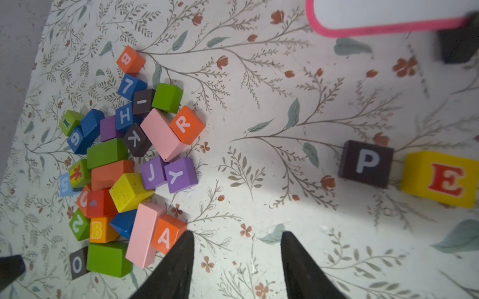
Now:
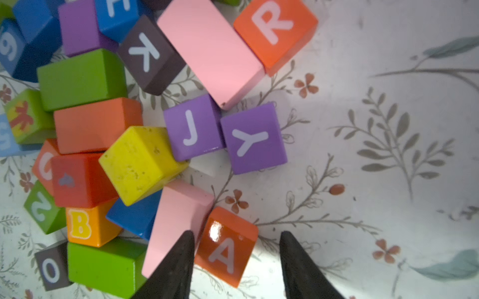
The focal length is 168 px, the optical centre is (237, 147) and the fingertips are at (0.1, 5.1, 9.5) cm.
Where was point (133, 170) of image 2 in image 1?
[123, 194]
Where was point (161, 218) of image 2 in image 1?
[136, 222]
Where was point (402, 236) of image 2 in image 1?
[251, 220]
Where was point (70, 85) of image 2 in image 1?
[101, 155]
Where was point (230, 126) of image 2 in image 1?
[168, 169]
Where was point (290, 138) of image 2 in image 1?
[199, 173]
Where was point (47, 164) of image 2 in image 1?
[84, 197]
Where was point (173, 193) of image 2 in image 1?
[144, 207]
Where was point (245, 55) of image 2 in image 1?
[173, 138]
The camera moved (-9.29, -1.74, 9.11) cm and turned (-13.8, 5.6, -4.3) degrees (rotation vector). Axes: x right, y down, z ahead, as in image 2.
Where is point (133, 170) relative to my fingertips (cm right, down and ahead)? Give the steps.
Match in image 1: (123, 194)
Lens distortion: small
With the camera's turn undone = (123, 194) rotated by (13.8, -5.6, 4.3) degrees = (100, 145)
Shift in x = 100 - 133 = -33 px
Pixels from centre = 100 - 237 = -137 px
Depth = (focal length × move right - pixels from centre × move ahead) / shift = (168 × (-9.29) - (-137) × 9.11) / (-33) = (-1560.72 - (-1248.07)) / (-33) = -312.65 / (-33) = 9.5 cm
Right of the camera = (x - centre x) × depth / focal length = (133 - 237) × 9.5 / 168 = -5.9 cm
Down from the camera = (y - centre y) × depth / focal length = (170 - 147) × 9.5 / 168 = 1.3 cm
Offset = (right, down, depth) - fingertips = (-5.9, 1.3, 9.5) - (0.1, 5.1, 9.5) = (-6.0, -3.8, 0.0) cm
Is that point where the fingertips would close? no
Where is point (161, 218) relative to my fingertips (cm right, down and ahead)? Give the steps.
Match in image 1: (136, 222)
Lens distortion: small, but non-square pixels can throw off triangulation
Estimated depth ≈ 10.2 cm
Right of the camera ≈ -4.6 cm
Down from the camera ≈ 4.0 cm
Offset = (right, down, depth) - fingertips = (-4.6, 4.0, 10.2) - (0.1, 5.1, 9.5) = (-4.7, -1.1, 0.7) cm
Is that point where the fingertips would close? maybe
